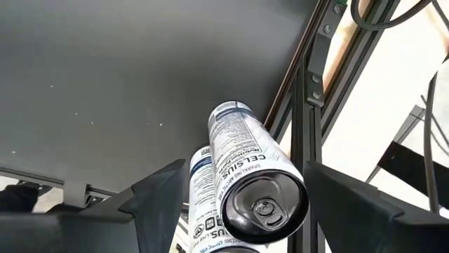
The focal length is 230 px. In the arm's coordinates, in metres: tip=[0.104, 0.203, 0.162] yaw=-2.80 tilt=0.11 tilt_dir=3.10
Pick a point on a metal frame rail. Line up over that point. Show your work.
Metal frame rail: pixel (305, 98)
Where the gripper would land: (219, 87)
Offset right in the picture ≈ 0.078 m
Offset up in the picture ≈ 0.000 m
Picture right, in the arm's axes = (cos(yaw), sin(yaw)) = (cos(-2.80), sin(-2.80)) = (-0.942, -0.335)
Picture up, in the arm's axes = (-sin(yaw), cos(yaw)) = (0.335, -0.942)
Move = offset right · picture right + offset up · picture up = 0.078 · (-0.942, -0.335) + 0.000 · (0.335, -0.942) = (-0.073, -0.026) m
Target = tip + move = (0.104, 0.203) + (-0.073, -0.026) = (0.031, 0.177) m
Distance to move = √((-0.073)² + (-0.026)²) = 0.077 m
Lined up before the move (within 0.02 m)? 0.077 ≥ 0.02, so no
